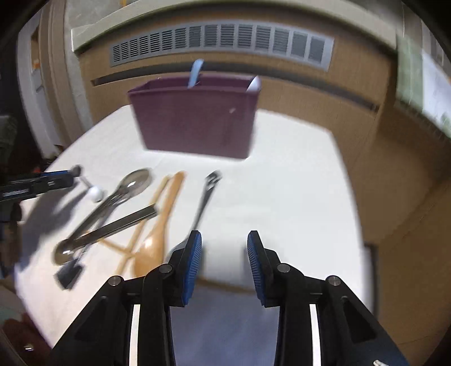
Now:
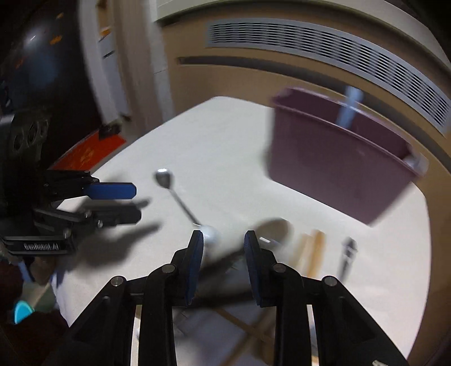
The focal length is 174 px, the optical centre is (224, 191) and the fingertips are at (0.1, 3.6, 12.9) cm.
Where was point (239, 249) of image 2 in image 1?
[111, 195]
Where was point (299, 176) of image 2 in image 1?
[163, 138]
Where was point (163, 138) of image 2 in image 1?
[77, 147]
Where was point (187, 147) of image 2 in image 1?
[92, 148]
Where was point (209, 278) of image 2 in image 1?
[94, 218]
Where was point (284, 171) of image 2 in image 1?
[151, 138]
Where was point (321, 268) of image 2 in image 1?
[182, 197]
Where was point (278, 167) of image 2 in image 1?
[147, 137]
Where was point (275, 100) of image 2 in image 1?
[133, 91]
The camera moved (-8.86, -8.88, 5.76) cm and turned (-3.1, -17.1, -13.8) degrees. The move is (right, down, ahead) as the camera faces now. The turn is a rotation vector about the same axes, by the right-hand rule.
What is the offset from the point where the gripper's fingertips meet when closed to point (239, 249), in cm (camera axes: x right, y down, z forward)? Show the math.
In image 1: (111, 195)
Lens distortion: too large to triangulate
Depth ≈ 17.0 cm
Right of the camera ≈ 1.5 cm
Down from the camera ≈ 5.9 cm
From the fingertips = (right, down, depth) − fingertips = (1.5, 5.9, 17.0) − (0.1, 3.6, 12.9) = (1.4, 2.3, 4.1) cm
Would the fingertips close on that exact spot? no
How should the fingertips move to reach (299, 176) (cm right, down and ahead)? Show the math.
In image 1: (163, 138)
Lens distortion: too large to triangulate
Depth ≈ 19.9 cm
Right of the camera ≈ 9.2 cm
Down from the camera ≈ -1.8 cm
From the fingertips = (right, down, depth) − fingertips = (9.2, -1.8, 19.9) − (0.1, 3.6, 12.9) = (9.1, -5.4, 7.0) cm
Would the fingertips close on that exact spot? no
